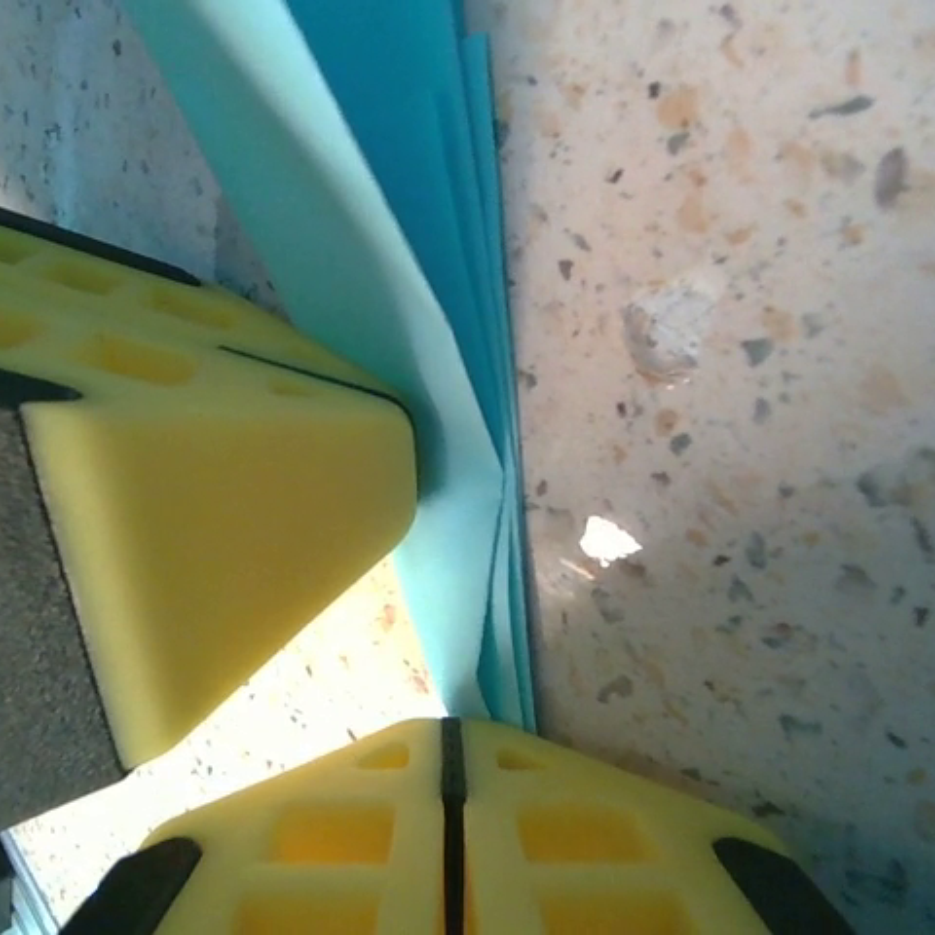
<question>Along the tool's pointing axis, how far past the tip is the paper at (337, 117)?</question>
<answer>15 mm</answer>
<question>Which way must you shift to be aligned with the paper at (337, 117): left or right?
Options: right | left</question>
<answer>left</answer>
